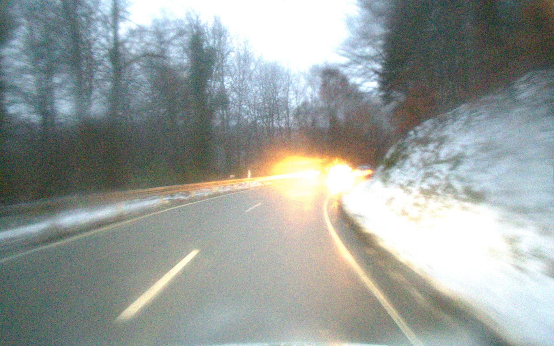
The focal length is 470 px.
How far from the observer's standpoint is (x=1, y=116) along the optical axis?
13716mm

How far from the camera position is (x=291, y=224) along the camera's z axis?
1312 centimetres

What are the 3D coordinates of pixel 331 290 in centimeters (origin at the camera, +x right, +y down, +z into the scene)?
(65, 149, 605)

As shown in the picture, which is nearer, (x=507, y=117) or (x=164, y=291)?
(x=164, y=291)

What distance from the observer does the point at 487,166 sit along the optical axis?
32.9ft

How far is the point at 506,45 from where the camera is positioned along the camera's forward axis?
11.5 meters

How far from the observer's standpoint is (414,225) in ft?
39.6

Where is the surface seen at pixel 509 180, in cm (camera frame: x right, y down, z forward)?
(439, 18, 895)

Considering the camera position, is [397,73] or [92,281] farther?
[397,73]

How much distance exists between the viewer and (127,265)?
7.18m

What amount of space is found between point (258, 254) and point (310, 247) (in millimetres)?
1417

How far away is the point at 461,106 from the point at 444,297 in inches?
496

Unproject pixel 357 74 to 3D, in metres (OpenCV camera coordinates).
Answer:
(4.52, -5.47, 27.84)

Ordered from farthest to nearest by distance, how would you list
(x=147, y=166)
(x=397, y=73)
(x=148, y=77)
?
(x=147, y=166) → (x=397, y=73) → (x=148, y=77)

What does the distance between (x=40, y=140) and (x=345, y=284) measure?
45.3 feet

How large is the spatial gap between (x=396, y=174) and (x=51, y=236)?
609 inches

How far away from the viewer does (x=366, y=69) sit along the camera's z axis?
28.7 meters

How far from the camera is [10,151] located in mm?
13964

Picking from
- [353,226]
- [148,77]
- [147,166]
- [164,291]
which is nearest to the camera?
[164,291]

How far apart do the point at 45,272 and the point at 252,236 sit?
4.65 m

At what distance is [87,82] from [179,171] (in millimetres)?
8427

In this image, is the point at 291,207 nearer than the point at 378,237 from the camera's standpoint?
No

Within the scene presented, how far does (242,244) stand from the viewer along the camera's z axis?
983 centimetres
